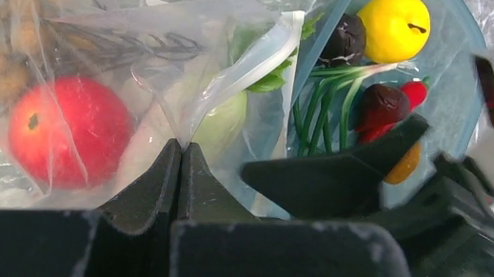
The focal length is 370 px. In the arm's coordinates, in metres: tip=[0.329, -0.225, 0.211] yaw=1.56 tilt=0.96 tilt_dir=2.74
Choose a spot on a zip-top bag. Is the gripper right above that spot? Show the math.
Zip-top bag: at (88, 18)
Where the gripper would land: (106, 127)
Error right in the picture ≈ -0.003 m
Error up in the picture ≈ 0.087 m
Picture right, in the arm's axes = (cos(yaw), sin(yaw)) = (cos(1.56), sin(1.56)) = (0.011, 1.000)
Picture up, in the arm's axes = (-sin(yaw), cos(yaw)) = (-1.000, 0.011)
Move = error right * picture right + error up * picture up = -0.003 * (0.011, 1.000) + 0.087 * (-1.000, 0.011) = (-0.087, -0.002) m
Target = tip + move = (0.329, -0.225) + (-0.087, -0.002) = (0.242, -0.227) m
Length of the move = sqrt((-0.087)^2 + (-0.002)^2) = 0.087 m
Lined up (within 0.02 m)? 0.087 >= 0.02, so no
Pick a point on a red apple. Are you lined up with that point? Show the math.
Red apple: at (69, 131)
Where the gripper would land: (106, 127)
Error right in the picture ≈ -0.025 m
Error up in the picture ≈ -0.002 m
Picture right, in the arm's axes = (cos(yaw), sin(yaw)) = (cos(1.56), sin(1.56)) = (0.011, 1.000)
Picture up, in the arm's axes = (-sin(yaw), cos(yaw)) = (-1.000, 0.011)
Move = error right * picture right + error up * picture up = -0.025 * (0.011, 1.000) + (-0.002) * (-1.000, 0.011) = (0.002, -0.025) m
Target = tip + move = (0.329, -0.225) + (0.002, -0.025) = (0.331, -0.250) m
Length of the move = sqrt(0.002^2 + (-0.025)^2) = 0.025 m
Lined up (within 0.02 m)? 0.025 >= 0.02, so no
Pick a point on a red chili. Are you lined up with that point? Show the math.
Red chili: at (415, 93)
Where the gripper would land: (106, 127)
Error right in the picture ≈ 0.384 m
Error up in the picture ≈ 0.029 m
Picture right, in the arm's axes = (cos(yaw), sin(yaw)) = (cos(1.56), sin(1.56)) = (0.011, 1.000)
Picture up, in the arm's axes = (-sin(yaw), cos(yaw)) = (-1.000, 0.011)
Move = error right * picture right + error up * picture up = 0.384 * (0.011, 1.000) + 0.029 * (-1.000, 0.011) = (-0.025, 0.384) m
Target = tip + move = (0.329, -0.225) + (-0.025, 0.384) = (0.304, 0.159) m
Length of the move = sqrt((-0.025)^2 + 0.384^2) = 0.385 m
Lined up (within 0.02 m)? 0.385 >= 0.02, so no
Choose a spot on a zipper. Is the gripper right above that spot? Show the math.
Zipper: at (268, 56)
Where the gripper would land: (106, 127)
Error right in the picture ≈ 0.045 m
Error up in the picture ≈ 0.040 m
Picture right, in the arm's axes = (cos(yaw), sin(yaw)) = (cos(1.56), sin(1.56)) = (0.011, 1.000)
Picture up, in the arm's axes = (-sin(yaw), cos(yaw)) = (-1.000, 0.011)
Move = error right * picture right + error up * picture up = 0.045 * (0.011, 1.000) + 0.040 * (-1.000, 0.011) = (-0.040, 0.045) m
Target = tip + move = (0.329, -0.225) + (-0.040, 0.045) = (0.289, -0.180) m
Length of the move = sqrt((-0.040)^2 + 0.045^2) = 0.060 m
Lined up (within 0.02 m)? 0.060 >= 0.02, so no
